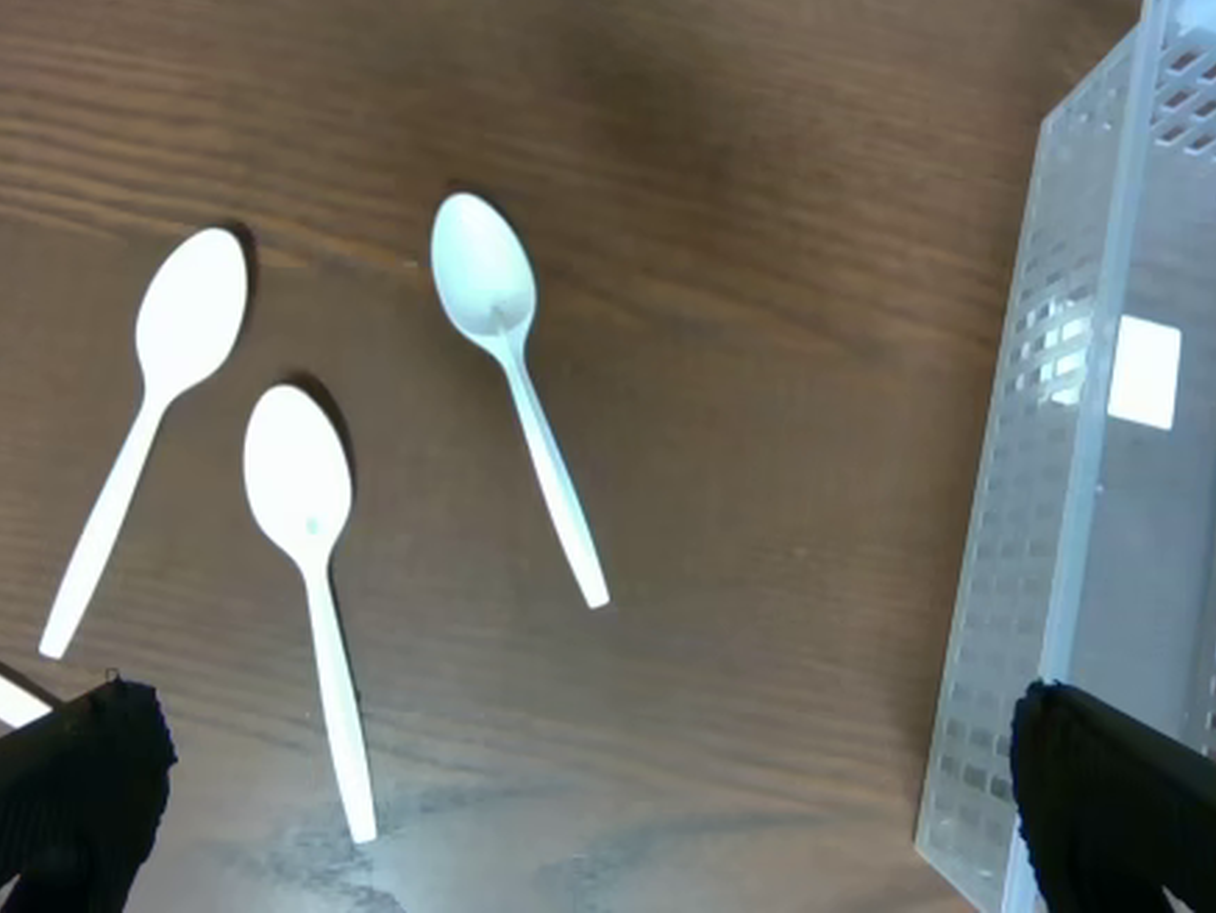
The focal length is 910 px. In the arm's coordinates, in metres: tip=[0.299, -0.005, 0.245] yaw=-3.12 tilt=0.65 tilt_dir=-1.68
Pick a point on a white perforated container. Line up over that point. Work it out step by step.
White perforated container: at (1214, 555)
Going straight down, the gripper lands at: (506, 630)
Offset right in the picture: about 0.293 m
Offset up in the picture: about 0.033 m
Picture right, in the arm's axes = (cos(yaw), sin(yaw)) = (cos(-3.12), sin(-3.12)) = (-1.000, -0.022)
Picture up, in the arm's axes = (-sin(yaw), cos(yaw)) = (0.022, -1.000)
Move = offset right * picture right + offset up * picture up = 0.293 * (-1.000, -0.022) + 0.033 * (0.022, -1.000) = (-0.292, -0.039) m
Target = tip + move = (0.299, -0.005) + (-0.292, -0.039) = (0.007, -0.044) m
Distance to move = sqrt((-0.292)^2 + (-0.039)^2) = 0.295 m
Lined up already (within 0.02 m)? 0.295 >= 0.02, so no
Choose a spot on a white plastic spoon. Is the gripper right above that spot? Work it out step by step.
White plastic spoon: at (193, 310)
Going straight down, the gripper lands at: (506, 630)
Offset right in the picture: about -0.123 m
Offset up in the picture: about 0.119 m
Picture right, in the arm's axes = (cos(yaw), sin(yaw)) = (cos(-3.12), sin(-3.12)) = (-1.000, -0.022)
Picture up, in the arm's axes = (-sin(yaw), cos(yaw)) = (0.022, -1.000)
Move = offset right * picture right + offset up * picture up = -0.123 * (-1.000, -0.022) + 0.119 * (0.022, -1.000) = (0.126, -0.116) m
Target = tip + move = (0.299, -0.005) + (0.126, -0.116) = (0.425, -0.121) m
Distance to move = sqrt(0.126^2 + (-0.116)^2) = 0.171 m
Lined up (within 0.02 m)? 0.171 >= 0.02, so no
